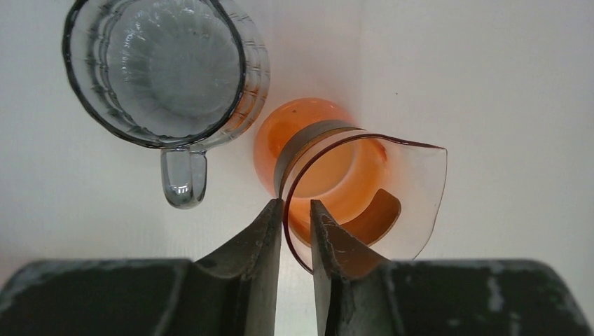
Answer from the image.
Pixel (494, 21) appears at a camera distance of 25.3 centimeters.
Between pixel (494, 21) and pixel (441, 39), the distance is 5.0 centimeters.
The depth of pixel (307, 24) is 22.9 centimeters.
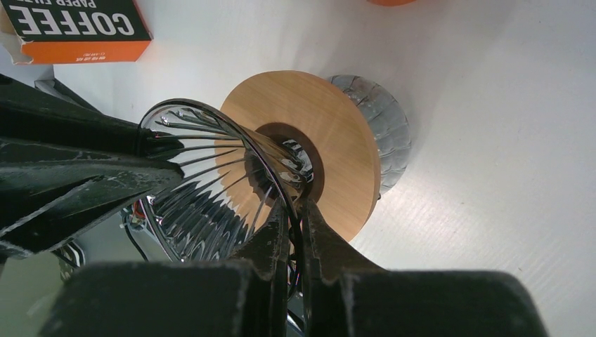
Pixel (114, 175) appears at a camera distance of 14.2 centimeters.
Between pixel (186, 105) and pixel (265, 12), the distance is 19.1 centimeters.
The depth of pixel (186, 105) is 13.5 centimeters.
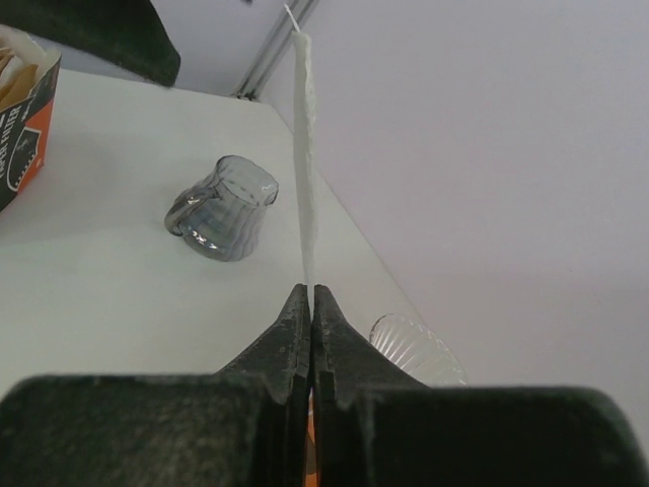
Pixel (241, 109) appears at a camera distance of 77.4 centimeters.
Between pixel (326, 316) and pixel (241, 109), the distance is 72.7 centimeters.
The depth of pixel (263, 234) is 59.4 centimeters.
